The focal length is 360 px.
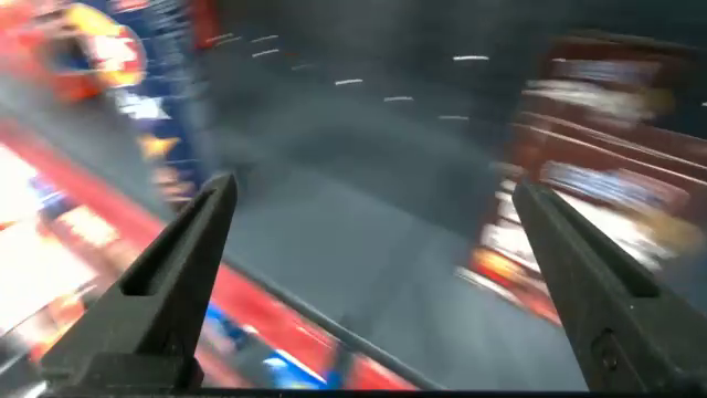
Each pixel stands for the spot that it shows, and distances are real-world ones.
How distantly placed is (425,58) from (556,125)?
0.258 metres

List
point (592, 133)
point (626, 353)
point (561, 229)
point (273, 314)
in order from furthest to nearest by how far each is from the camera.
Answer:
point (273, 314)
point (592, 133)
point (561, 229)
point (626, 353)

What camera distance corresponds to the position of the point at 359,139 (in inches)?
17.54

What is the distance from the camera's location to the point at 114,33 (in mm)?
216

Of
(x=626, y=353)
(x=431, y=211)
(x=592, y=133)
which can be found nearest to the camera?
(x=626, y=353)

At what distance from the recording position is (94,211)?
1.144ft

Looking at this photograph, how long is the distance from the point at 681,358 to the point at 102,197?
16.91 inches

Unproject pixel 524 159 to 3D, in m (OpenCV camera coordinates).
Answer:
(0.105, -0.024, 0.226)

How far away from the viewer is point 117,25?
8.38 inches

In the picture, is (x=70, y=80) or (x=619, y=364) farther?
(x=70, y=80)

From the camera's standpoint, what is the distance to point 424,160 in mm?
426

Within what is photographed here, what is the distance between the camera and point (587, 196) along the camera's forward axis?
223mm

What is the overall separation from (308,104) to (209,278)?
42.0 centimetres

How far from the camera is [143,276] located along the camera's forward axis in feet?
0.262

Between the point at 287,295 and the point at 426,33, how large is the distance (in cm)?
32.3

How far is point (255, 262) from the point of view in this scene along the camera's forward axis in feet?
1.020

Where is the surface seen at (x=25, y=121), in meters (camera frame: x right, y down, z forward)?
(-0.403, -0.094, 0.439)

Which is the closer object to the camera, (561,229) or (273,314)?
(561,229)

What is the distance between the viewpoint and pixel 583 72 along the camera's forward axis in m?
0.324

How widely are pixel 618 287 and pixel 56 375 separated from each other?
0.107 metres

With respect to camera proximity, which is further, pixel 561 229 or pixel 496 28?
pixel 496 28

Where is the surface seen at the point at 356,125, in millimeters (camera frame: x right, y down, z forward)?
(2, -93, 466)

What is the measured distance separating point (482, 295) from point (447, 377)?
79mm
